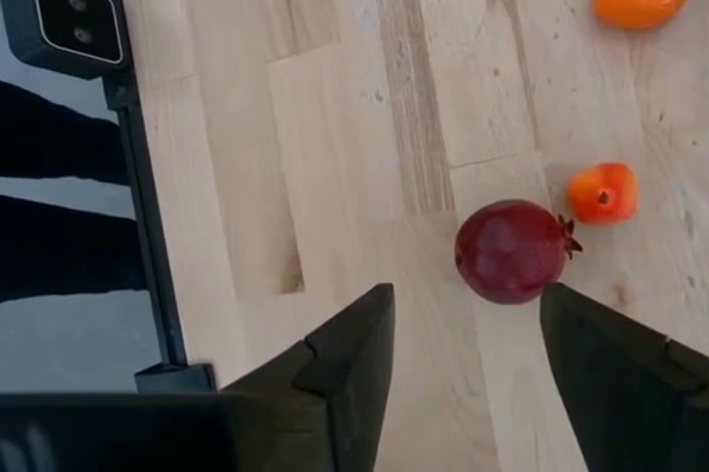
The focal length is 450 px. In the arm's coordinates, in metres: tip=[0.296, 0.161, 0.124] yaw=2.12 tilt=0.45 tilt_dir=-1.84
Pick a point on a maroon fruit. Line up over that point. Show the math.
Maroon fruit: pixel (511, 251)
Going straight down, the gripper lands at: (509, 262)
Gap right in the picture ~ 0.002 m
Gap up in the picture ~ 0.005 m
Picture right, in the arm's axes = (cos(yaw), sin(yaw)) = (cos(2.12), sin(2.12)) = (-0.522, 0.853)
Picture up, in the arm's axes = (-sin(yaw), cos(yaw)) = (-0.853, -0.522)
Move = gap right * picture right + gap up * picture up = 0.002 * (-0.522, 0.853) + 0.005 * (-0.853, -0.522) = (-0.005, -0.001) m
Goal = tip + move = (0.296, 0.161) + (-0.005, -0.001) = (0.291, 0.160) m
Length of the move = sqrt((-0.005)**2 + (-0.001)**2) = 0.005 m
Already lined up (within 0.02 m)? 0.005 < 0.02, so yes
